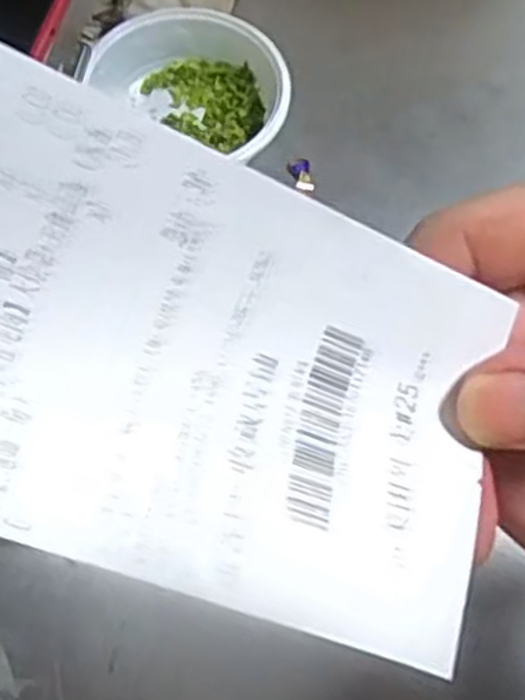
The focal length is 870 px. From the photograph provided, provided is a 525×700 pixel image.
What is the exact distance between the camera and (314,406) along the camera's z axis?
17.4 cm

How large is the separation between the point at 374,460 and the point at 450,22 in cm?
68.6

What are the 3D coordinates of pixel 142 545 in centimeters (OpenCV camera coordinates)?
(-2.0, 3.2, 14.8)

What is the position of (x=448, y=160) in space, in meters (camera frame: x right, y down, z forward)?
(0.150, -0.155, 0.714)

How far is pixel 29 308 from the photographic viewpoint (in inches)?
5.85

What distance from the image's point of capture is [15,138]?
0.141m

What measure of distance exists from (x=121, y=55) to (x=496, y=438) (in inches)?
25.03

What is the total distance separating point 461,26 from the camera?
30.24 inches

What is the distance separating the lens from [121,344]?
0.156 meters

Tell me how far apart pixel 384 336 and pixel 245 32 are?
0.594 metres

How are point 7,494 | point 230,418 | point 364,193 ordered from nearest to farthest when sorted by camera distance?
1. point 7,494
2. point 230,418
3. point 364,193

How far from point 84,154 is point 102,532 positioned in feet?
0.209

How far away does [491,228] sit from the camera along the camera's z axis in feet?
0.616

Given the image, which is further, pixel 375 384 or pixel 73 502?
pixel 375 384

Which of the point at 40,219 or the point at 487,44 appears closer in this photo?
the point at 40,219

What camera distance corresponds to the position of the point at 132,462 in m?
0.153

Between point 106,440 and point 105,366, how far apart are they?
0.043 ft

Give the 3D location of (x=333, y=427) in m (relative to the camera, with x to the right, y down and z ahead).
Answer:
(0.013, 0.015, 0.175)

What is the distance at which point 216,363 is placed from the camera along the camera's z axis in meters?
0.165

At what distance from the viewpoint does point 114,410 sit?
0.154 meters

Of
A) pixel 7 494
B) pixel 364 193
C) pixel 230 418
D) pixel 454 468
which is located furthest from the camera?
pixel 364 193

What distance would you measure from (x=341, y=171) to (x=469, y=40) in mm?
182

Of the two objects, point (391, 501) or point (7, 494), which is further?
point (391, 501)
